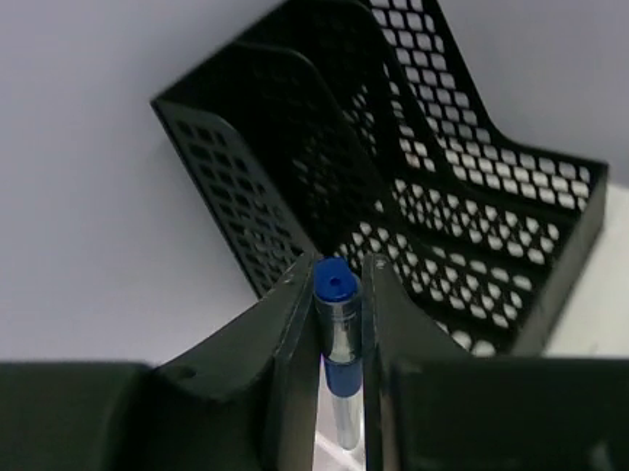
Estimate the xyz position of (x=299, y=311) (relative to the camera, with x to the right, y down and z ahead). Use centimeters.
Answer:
(-0.2, 1.4, 10.4)

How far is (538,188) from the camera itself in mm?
572

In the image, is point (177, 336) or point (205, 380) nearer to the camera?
point (205, 380)

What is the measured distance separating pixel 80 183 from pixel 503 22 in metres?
0.45

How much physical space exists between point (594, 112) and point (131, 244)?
1.598ft

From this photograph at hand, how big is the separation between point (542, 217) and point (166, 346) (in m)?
0.39

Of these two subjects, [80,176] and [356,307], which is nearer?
[356,307]

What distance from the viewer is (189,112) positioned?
1.278 ft

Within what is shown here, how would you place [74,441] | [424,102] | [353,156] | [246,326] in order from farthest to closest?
[424,102] > [353,156] > [246,326] > [74,441]

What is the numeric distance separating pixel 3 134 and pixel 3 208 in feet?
0.16

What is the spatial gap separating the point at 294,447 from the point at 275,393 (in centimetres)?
2.3

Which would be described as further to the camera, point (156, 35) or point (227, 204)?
point (227, 204)

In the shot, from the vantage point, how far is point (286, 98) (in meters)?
0.46

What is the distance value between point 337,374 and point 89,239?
342 millimetres

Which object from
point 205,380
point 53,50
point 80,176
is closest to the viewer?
point 205,380

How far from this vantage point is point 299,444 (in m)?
0.10

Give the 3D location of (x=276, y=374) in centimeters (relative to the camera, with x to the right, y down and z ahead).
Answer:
(-0.5, 1.9, 7.8)

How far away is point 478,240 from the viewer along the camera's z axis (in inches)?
22.96

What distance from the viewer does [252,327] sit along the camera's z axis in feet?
0.32

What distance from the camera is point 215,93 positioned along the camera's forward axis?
1.460 ft

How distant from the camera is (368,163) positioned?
17.60 inches

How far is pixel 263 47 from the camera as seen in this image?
1.397 feet

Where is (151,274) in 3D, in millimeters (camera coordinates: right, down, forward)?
(-136, 32, 493)
